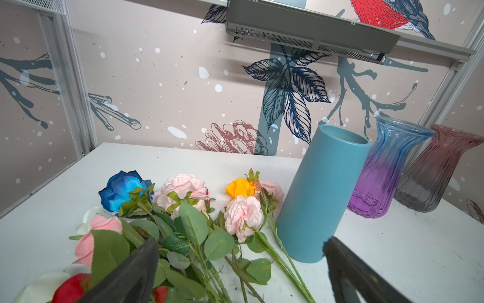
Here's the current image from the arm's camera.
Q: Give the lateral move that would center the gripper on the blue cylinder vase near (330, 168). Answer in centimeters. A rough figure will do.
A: 13 centimeters to the right
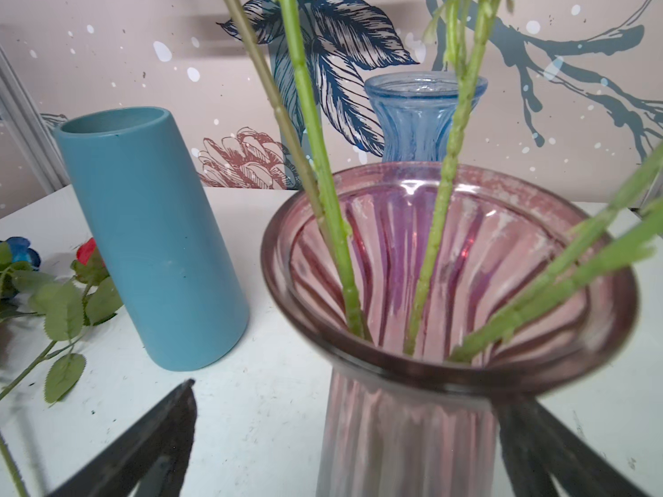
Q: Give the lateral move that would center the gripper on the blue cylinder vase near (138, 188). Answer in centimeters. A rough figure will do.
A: 14 centimeters to the left
